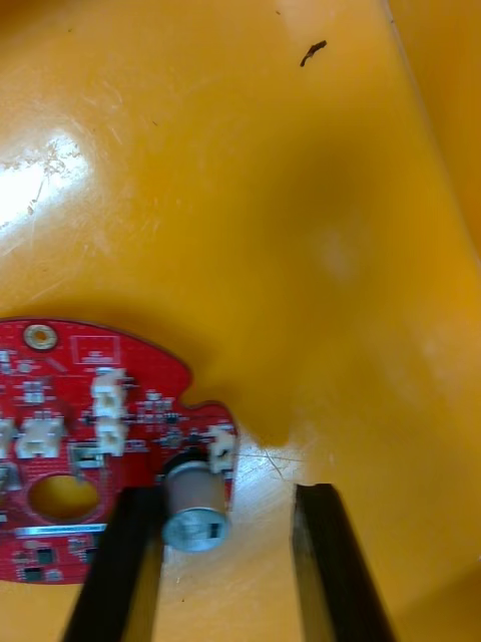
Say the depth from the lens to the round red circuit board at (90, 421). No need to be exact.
0.09m

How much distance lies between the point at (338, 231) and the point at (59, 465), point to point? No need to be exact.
0.09m

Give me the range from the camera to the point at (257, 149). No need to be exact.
0.09m

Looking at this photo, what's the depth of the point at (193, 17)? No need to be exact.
0.09m

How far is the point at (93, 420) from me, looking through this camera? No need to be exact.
0.09m

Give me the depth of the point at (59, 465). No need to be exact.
0.10m

